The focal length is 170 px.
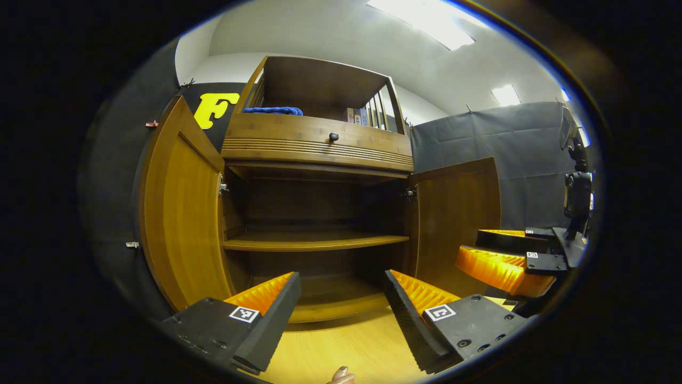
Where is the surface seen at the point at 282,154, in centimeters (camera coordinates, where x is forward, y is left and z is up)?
(38.9, 13.7, 10.7)

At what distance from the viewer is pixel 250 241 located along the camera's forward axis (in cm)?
41.2

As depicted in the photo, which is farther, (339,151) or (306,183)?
(306,183)

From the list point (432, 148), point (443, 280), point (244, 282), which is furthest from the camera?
point (432, 148)

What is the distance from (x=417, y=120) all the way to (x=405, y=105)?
0.28 meters

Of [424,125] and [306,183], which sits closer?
[306,183]

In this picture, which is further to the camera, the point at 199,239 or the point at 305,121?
the point at 305,121

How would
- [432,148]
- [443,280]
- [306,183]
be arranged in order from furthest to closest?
[432,148] > [306,183] > [443,280]

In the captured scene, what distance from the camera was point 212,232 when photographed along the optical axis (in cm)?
26.4

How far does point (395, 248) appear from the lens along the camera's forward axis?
22.47 inches

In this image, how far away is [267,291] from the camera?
100 millimetres

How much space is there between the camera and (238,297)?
81 millimetres

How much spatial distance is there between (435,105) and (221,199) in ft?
10.18

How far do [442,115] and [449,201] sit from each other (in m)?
2.74

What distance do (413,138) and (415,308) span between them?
1.59 metres

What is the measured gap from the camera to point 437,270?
0.39 metres

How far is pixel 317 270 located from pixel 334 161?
0.63 meters

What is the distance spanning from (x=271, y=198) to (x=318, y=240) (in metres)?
0.34

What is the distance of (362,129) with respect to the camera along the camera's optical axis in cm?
48.1

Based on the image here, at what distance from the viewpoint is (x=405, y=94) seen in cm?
189.5

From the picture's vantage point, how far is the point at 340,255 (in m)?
0.81

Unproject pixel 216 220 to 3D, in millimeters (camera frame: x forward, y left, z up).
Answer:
(295, 264, -66)

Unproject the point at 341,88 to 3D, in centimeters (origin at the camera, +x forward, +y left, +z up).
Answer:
(73.5, -1.4, 62.1)
